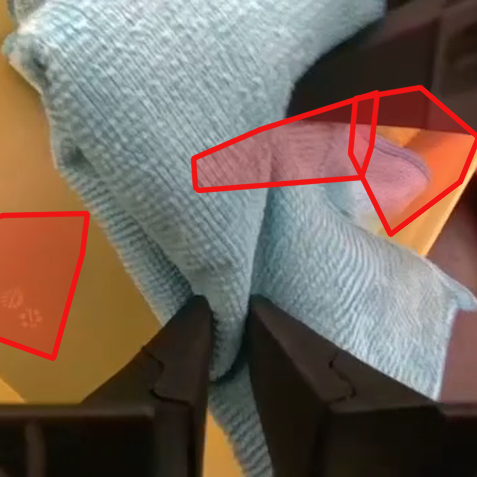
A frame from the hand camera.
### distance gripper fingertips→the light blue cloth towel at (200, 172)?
Close to 3.8 cm.

